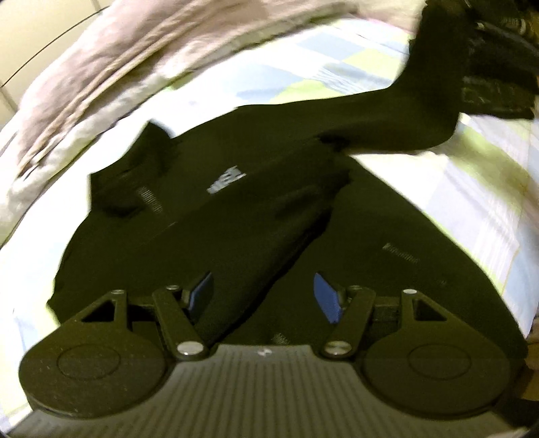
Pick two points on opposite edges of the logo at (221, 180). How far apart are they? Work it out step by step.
True span ≈ 5.1 cm
Edge pixels: (207, 189), (239, 170)
Span in the image = sqrt((239 - 207)^2 + (189 - 170)^2) = 37 px
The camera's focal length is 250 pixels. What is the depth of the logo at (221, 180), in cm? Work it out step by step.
Distance = focal length * true span / span in the image = 250 * 5.1 / 37 = 34.5 cm
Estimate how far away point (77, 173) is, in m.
0.43
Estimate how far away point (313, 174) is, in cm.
30.5
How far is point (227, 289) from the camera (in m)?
0.26
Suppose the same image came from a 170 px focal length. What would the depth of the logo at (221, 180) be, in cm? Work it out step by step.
Distance = focal length * true span / span in the image = 170 * 5.1 / 37 = 23.4 cm
